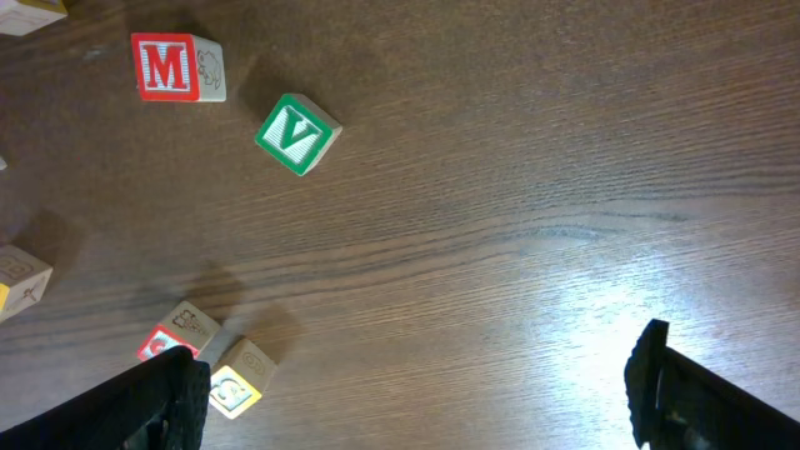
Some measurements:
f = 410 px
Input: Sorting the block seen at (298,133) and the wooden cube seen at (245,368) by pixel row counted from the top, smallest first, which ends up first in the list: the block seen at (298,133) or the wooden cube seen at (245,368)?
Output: The block
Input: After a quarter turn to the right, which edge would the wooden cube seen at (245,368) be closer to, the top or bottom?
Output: Top
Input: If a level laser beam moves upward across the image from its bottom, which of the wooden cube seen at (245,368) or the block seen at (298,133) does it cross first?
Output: The wooden cube
